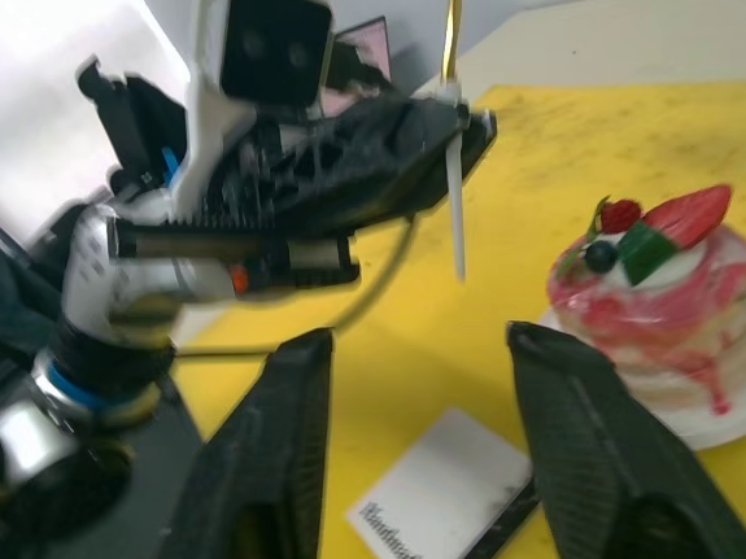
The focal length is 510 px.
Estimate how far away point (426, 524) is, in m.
0.240
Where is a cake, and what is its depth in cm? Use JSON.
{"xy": [659, 287], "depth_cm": 19.1}
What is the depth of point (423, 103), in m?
0.109
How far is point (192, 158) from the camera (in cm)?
16.9
